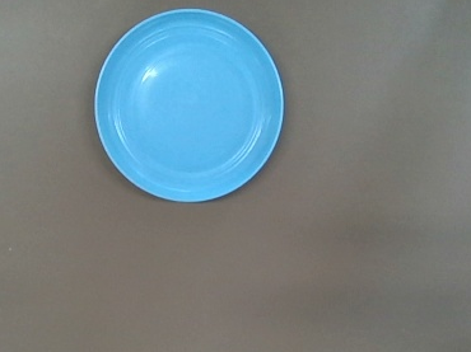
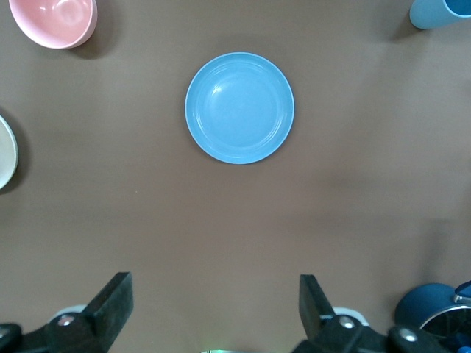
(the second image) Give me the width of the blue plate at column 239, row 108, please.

8.0in.

